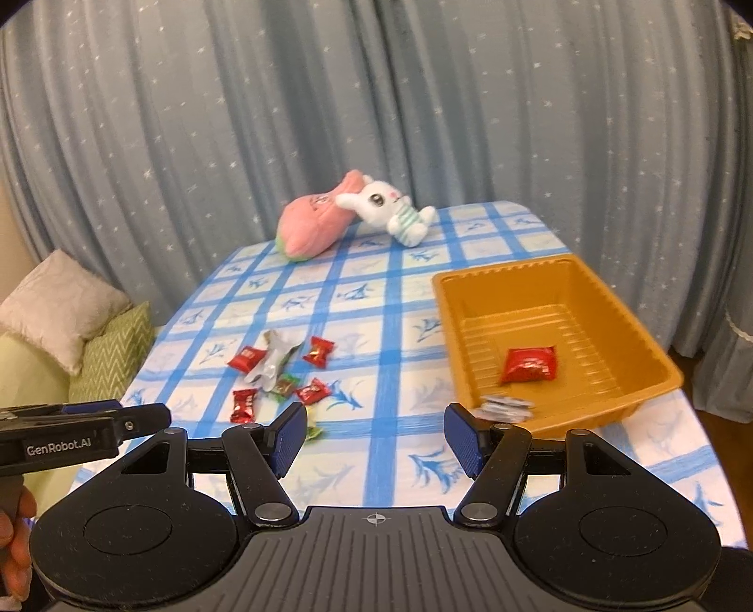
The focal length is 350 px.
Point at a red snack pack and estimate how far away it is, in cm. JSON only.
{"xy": [529, 365], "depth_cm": 34.2}
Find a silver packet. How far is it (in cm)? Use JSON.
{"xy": [506, 406], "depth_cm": 25.9}
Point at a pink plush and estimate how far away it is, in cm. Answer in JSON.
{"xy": [312, 226], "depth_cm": 68.1}
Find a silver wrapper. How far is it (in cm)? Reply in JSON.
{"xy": [276, 360], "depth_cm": 45.6}
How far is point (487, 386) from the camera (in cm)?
36.6
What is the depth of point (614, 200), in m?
0.870
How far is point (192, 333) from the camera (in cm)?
60.2
